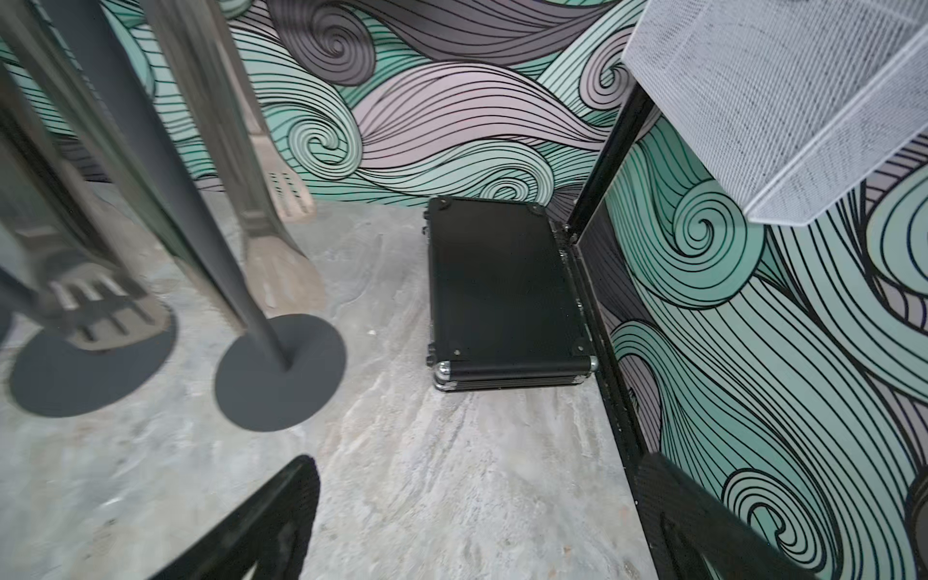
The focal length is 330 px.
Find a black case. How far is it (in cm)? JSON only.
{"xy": [510, 337], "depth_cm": 42.7}
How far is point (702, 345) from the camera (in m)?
0.379
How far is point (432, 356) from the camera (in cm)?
39.9
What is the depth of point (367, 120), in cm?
52.4
